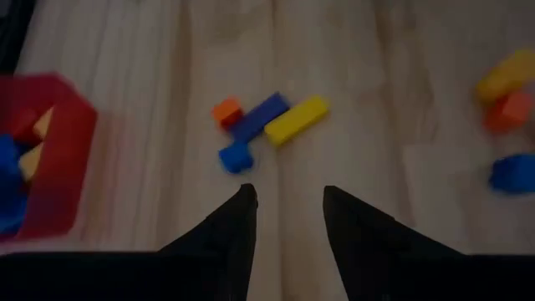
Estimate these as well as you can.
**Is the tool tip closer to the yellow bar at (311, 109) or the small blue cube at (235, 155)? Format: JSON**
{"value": "small blue cube"}

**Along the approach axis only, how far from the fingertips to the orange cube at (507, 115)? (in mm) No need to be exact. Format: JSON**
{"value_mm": 167}

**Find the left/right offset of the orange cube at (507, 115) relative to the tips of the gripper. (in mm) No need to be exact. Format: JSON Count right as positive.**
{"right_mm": 226}

